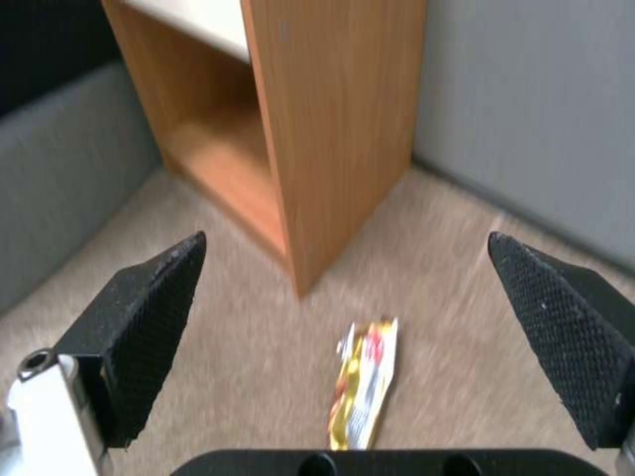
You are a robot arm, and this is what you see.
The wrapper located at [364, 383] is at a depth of 0.377 m.
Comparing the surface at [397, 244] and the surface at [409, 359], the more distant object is the surface at [397, 244].
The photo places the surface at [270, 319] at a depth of 0.446 m.
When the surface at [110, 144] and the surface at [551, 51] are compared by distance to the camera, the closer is the surface at [551, 51].
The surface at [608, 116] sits 0.340 m from the camera.
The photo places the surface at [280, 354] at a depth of 0.418 m.
